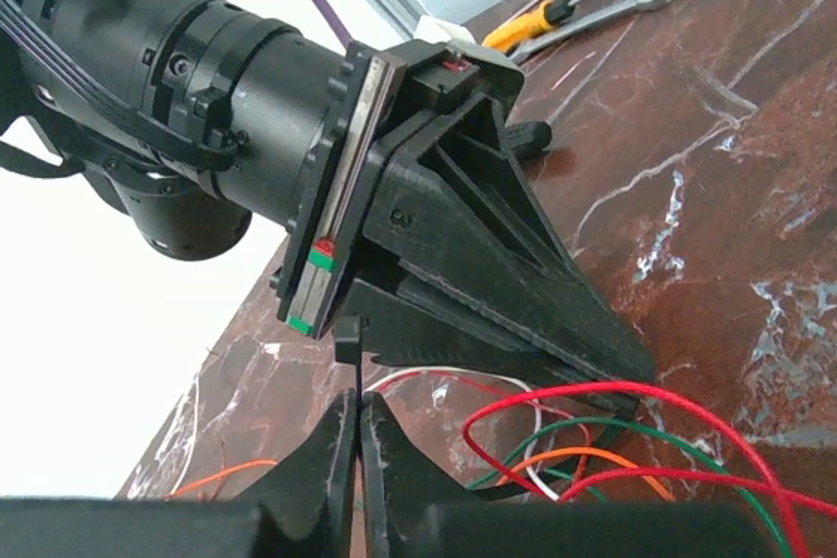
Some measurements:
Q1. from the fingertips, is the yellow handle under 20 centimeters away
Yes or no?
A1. No.

